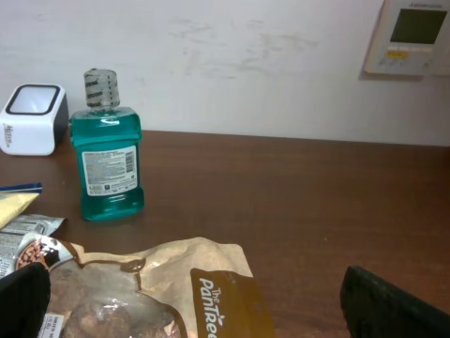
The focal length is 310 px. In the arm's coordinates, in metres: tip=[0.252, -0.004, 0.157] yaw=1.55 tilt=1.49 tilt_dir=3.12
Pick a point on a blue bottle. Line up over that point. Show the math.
Blue bottle: at (106, 132)
Where the gripper would land: below the image
Offset right in the image ≈ -0.092 m
Offset up in the image ≈ 0.229 m
Image right, in the arm's axes = (cos(yaw), sin(yaw)) = (cos(1.55), sin(1.55)) = (0.021, 1.000)
Image up, in the arm's axes = (-sin(yaw), cos(yaw)) = (-1.000, 0.021)
Move = offset right · image right + offset up · image up = -0.092 · (0.021, 1.000) + 0.229 · (-1.000, 0.021) = (-0.231, -0.087) m
Target = tip + move = (0.252, -0.004) + (-0.231, -0.087) = (0.021, -0.091) m
Distance to move = √((-0.231)² + (-0.087)²) = 0.247 m
Lined up already (within 0.02 m)? 0.247 ≥ 0.02, so no
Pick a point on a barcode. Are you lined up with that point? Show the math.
Barcode: at (128, 154)
Where the gripper would land: below the image
Offset right in the image ≈ -0.072 m
Offset up in the image ≈ 0.241 m
Image right, in the arm's axes = (cos(yaw), sin(yaw)) = (cos(1.55), sin(1.55)) = (0.021, 1.000)
Image up, in the arm's axes = (-sin(yaw), cos(yaw)) = (-1.000, 0.021)
Move = offset right · image right + offset up · image up = -0.072 · (0.021, 1.000) + 0.241 · (-1.000, 0.021) = (-0.243, -0.067) m
Target = tip + move = (0.252, -0.004) + (-0.243, -0.067) = (0.009, -0.071) m
Distance to move = √((-0.243)² + (-0.067)²) = 0.252 m
Lined up (within 0.02 m)? 0.252 ≥ 0.02, so no
